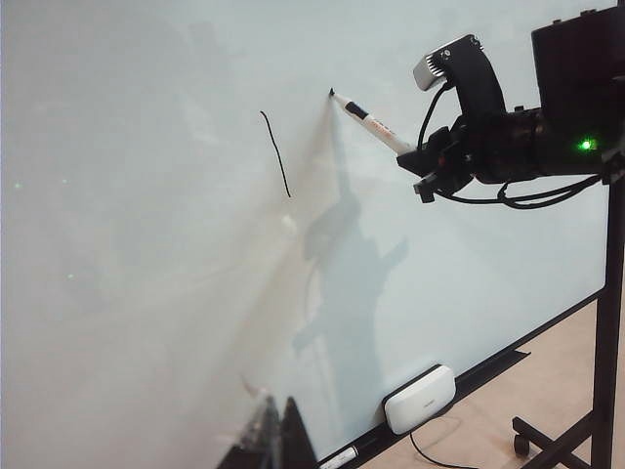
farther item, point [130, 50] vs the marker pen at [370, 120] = marker pen at [370, 120]
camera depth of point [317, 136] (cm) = 52.9
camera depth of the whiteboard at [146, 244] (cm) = 46.6
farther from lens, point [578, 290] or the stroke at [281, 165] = point [578, 290]
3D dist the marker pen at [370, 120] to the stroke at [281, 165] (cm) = 11.4
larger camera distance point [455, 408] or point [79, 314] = point [455, 408]
